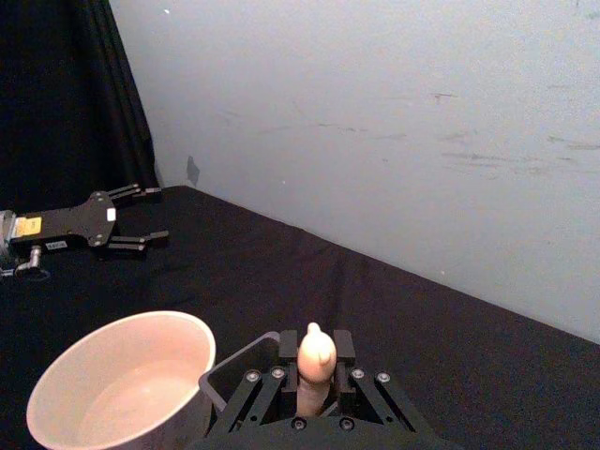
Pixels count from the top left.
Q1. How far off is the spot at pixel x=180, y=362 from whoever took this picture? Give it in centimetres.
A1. approximately 32.8 centimetres

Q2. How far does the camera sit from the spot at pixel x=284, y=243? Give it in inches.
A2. approximately 22.9 inches

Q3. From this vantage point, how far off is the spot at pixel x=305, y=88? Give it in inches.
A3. approximately 20.0 inches

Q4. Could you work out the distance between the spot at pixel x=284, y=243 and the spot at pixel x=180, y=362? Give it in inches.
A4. approximately 11.1 inches

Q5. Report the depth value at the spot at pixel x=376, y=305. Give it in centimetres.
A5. approximately 41.8 centimetres

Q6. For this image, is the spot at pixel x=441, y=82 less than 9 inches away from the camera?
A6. no

